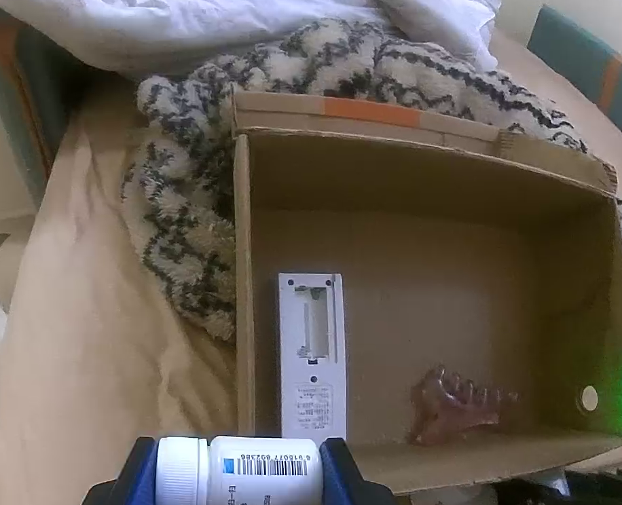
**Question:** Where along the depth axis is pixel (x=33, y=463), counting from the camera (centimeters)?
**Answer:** 21.4 cm

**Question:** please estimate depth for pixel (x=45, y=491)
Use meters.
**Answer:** 0.202 m

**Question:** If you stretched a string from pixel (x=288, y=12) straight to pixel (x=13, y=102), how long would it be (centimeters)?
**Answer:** 39.3 cm

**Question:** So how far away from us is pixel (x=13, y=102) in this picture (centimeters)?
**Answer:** 42.1 cm

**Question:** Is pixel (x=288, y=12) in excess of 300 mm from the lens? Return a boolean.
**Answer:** true

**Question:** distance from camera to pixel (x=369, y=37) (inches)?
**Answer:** 19.1 in

